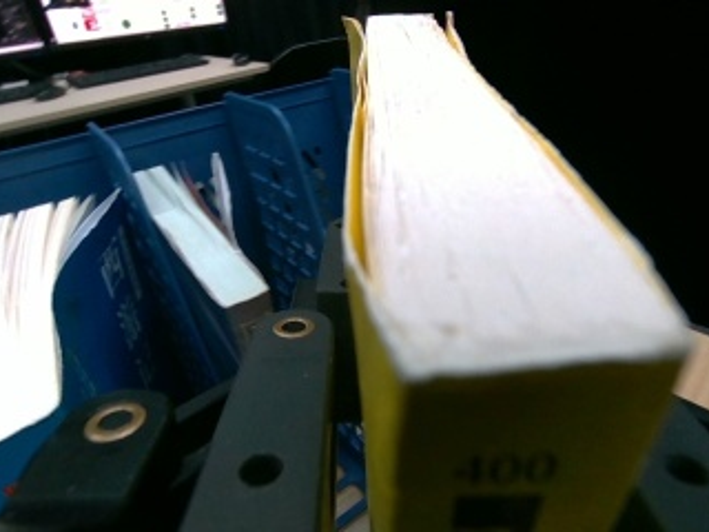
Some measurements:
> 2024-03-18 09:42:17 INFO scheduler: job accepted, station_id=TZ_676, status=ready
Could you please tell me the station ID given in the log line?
TZ_676
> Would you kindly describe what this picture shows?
A thick yellow book stands up close between dark gripper parts, with a blue divided bin holding other books and a desk with a screen and keyboard behind it.
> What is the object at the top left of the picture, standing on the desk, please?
A lit computer monitor
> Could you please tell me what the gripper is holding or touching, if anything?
The gripper appears to be holding a thick book with a yellow cover.
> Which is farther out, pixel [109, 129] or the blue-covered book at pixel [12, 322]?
Pixel [109, 129].
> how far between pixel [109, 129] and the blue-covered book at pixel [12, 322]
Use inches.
6.2 inches.
